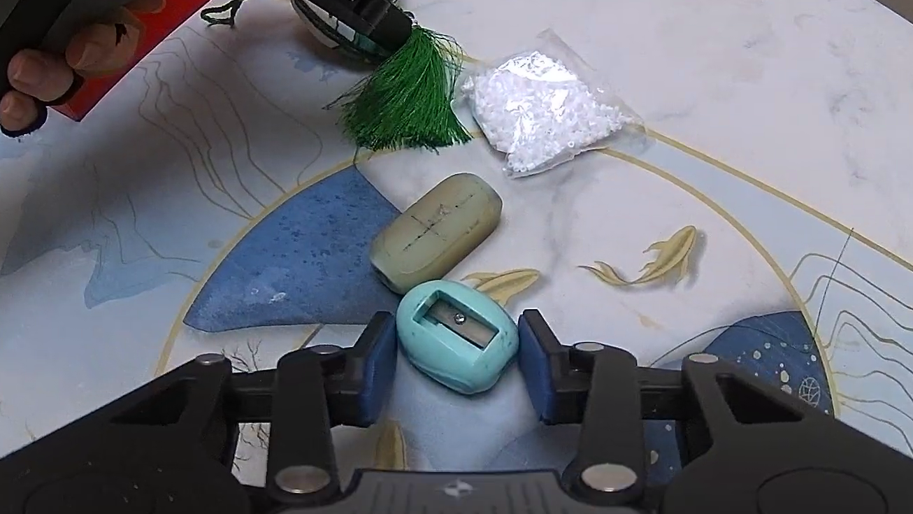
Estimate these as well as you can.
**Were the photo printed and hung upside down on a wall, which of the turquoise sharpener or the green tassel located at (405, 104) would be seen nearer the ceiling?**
the turquoise sharpener

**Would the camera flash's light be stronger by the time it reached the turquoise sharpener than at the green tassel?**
yes

